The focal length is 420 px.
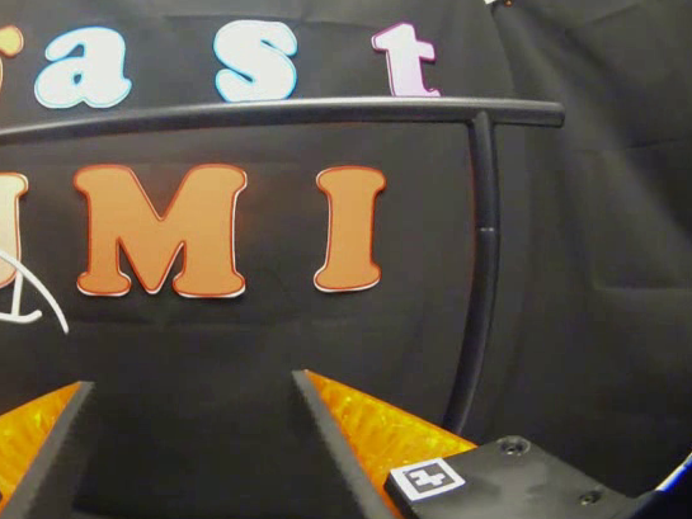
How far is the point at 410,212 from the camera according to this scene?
3.285 ft

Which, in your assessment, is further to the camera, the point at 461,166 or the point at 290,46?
the point at 461,166

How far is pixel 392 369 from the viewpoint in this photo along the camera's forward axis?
1056mm

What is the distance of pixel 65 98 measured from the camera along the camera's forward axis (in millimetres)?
664

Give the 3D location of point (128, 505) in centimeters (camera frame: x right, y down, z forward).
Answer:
(-53.7, 89.5, 91.4)

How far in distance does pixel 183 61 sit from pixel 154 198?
1.209ft

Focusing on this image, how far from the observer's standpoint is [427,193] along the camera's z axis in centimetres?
101.5

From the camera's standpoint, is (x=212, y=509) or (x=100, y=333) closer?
(x=100, y=333)

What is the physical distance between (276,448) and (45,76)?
123.5cm

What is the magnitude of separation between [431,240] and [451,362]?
0.403 meters

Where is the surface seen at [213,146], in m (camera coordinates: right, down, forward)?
(-0.273, -0.274, 0.804)

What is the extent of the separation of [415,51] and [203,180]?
726mm

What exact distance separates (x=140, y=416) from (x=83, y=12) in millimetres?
1172

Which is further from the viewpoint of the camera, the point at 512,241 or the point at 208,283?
the point at 512,241

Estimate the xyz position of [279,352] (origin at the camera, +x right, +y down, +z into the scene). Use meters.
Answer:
(-0.143, 0.249, 0.940)

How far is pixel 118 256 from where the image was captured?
0.766 metres

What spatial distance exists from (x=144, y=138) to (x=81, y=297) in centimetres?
42.9

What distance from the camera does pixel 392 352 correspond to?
1.045 metres

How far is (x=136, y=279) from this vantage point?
2.603 ft

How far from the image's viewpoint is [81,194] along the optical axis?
710 millimetres

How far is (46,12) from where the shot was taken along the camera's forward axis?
1.986 ft
